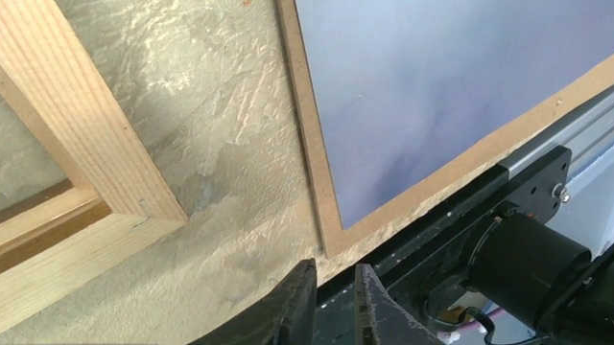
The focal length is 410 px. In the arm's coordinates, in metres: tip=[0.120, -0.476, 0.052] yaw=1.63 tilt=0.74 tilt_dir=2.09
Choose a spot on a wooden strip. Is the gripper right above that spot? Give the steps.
Wooden strip: pixel (5, 8)
Where the gripper would land: (282, 226)
Error right in the image ≈ -0.065 m
Error up in the image ≈ 0.088 m
Image right, in the arm's axes = (cos(yaw), sin(yaw)) = (cos(1.63), sin(1.63)) = (-0.059, 0.998)
Image up, in the arm's axes = (-sin(yaw), cos(yaw)) = (-0.998, -0.059)
Move = error right · image right + error up · image up = -0.065 · (-0.059, 0.998) + 0.088 · (-0.998, -0.059) = (-0.084, -0.070) m
Goal = tip + move = (0.120, -0.476) + (-0.084, -0.070) = (0.036, -0.546) m
Distance to move = √((-0.084)² + (-0.070)²) = 0.109 m
Lined up (within 0.02 m)? 0.109 ≥ 0.02, so no
